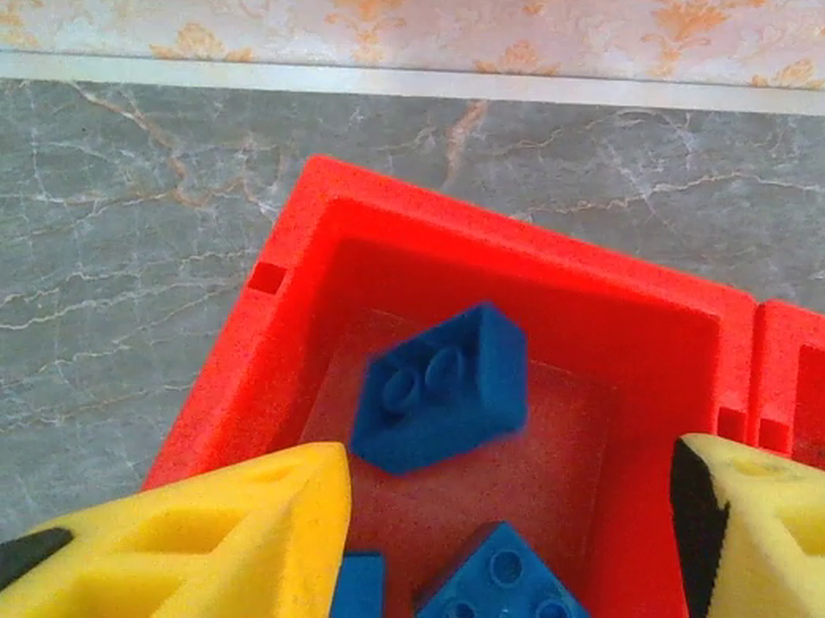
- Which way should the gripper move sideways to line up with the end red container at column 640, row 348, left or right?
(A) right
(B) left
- (A)
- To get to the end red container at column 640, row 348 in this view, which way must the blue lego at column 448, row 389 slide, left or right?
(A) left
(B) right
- (B)
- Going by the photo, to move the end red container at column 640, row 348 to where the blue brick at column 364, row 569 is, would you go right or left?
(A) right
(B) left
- (B)
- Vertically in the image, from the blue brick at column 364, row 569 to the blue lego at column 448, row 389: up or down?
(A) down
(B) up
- (B)
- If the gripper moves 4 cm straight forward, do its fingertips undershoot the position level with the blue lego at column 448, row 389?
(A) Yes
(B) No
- (A)
